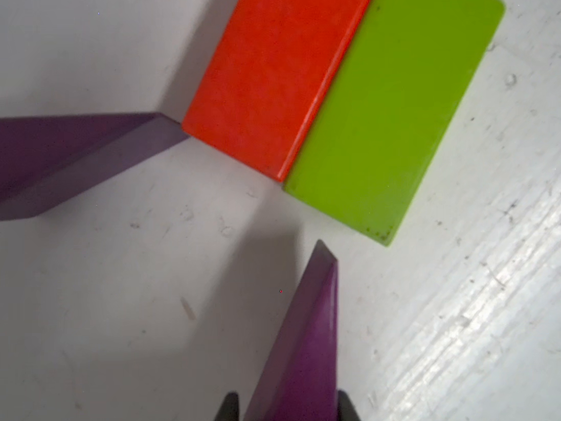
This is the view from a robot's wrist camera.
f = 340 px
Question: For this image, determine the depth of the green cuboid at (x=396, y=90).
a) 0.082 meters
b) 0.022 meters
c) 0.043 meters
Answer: a)

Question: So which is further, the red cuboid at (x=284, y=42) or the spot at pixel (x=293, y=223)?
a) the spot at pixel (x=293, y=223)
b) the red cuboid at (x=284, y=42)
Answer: a)

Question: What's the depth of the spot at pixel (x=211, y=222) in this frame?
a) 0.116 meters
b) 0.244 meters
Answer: a)

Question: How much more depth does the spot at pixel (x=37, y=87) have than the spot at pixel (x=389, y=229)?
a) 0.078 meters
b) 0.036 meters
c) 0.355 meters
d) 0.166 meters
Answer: b)

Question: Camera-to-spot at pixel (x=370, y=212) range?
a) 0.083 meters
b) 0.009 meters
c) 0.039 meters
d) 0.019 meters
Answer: a)

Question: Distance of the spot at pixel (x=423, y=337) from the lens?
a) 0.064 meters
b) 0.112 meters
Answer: b)

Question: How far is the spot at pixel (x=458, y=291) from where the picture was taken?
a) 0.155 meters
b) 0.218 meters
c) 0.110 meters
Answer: c)

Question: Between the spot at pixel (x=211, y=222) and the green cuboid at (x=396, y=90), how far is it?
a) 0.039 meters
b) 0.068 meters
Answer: b)

